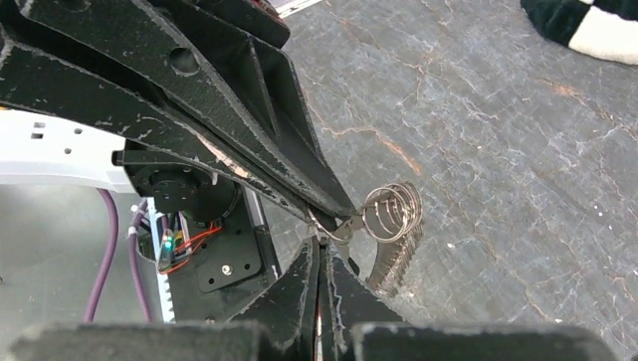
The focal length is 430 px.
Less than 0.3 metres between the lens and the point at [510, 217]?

No.

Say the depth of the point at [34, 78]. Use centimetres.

12.5

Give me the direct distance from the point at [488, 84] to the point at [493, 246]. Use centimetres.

17.9

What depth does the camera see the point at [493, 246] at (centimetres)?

38.3

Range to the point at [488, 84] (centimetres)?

45.8

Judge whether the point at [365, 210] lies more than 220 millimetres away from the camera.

No.

